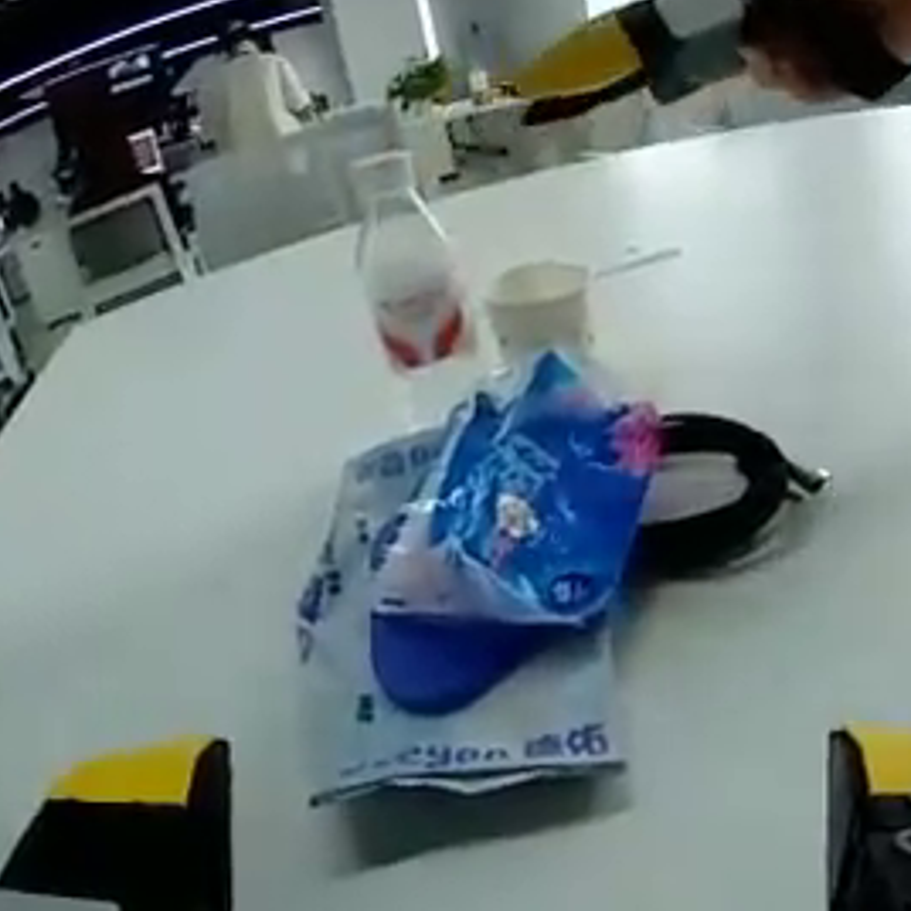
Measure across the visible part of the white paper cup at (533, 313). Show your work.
Real size: about 5.8 cm
Edges: (488, 316), (589, 310)
Size in the image = sqrt((589 - 488)^2 + (316 - 310)^2) = 101 px
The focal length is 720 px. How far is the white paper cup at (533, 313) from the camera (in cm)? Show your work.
Distance from the camera = focal length * real size / size in the image = 720 * 5.8 / 101 = 41.3 cm
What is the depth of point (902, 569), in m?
0.27
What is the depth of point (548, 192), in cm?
103.5
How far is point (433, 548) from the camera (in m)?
0.30
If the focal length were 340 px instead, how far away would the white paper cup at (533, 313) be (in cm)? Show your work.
Distance from the camera = focal length * real size / size in the image = 340 * 5.8 / 101 = 19.5 cm
